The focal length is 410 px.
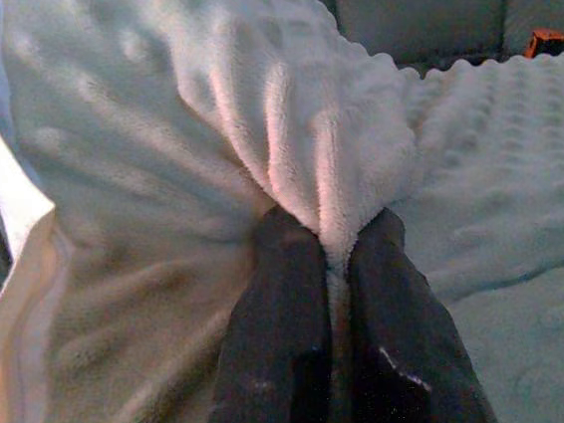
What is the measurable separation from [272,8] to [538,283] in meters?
0.11

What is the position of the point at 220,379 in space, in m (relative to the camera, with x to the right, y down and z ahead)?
(-0.009, 0.024, 0.059)

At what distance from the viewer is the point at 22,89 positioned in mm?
97

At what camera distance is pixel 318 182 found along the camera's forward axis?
8.7cm

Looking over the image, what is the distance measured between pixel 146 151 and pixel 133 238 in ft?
0.07

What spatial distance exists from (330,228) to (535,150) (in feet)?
0.33

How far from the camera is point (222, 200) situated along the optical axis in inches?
3.84

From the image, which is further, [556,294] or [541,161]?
[541,161]

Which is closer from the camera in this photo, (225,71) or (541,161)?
(225,71)

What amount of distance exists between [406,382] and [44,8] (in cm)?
11.7

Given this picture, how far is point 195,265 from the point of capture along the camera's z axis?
0.09 metres

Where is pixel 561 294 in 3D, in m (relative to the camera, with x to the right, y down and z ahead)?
(0.071, 0.021, 0.100)

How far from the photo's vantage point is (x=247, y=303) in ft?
0.22

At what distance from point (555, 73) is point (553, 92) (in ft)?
0.05

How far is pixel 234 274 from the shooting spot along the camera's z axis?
3.67 inches

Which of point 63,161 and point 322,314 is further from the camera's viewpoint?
point 63,161

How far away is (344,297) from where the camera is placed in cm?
7.6

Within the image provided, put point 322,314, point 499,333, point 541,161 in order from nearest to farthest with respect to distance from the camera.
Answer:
1. point 322,314
2. point 499,333
3. point 541,161

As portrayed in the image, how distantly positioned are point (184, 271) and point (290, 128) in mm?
40

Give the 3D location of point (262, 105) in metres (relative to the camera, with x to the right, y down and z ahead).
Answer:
(-0.004, -0.025, 0.096)

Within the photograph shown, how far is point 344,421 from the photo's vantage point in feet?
0.22

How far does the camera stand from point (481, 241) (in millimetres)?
106

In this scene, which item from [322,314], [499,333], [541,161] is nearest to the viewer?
[322,314]
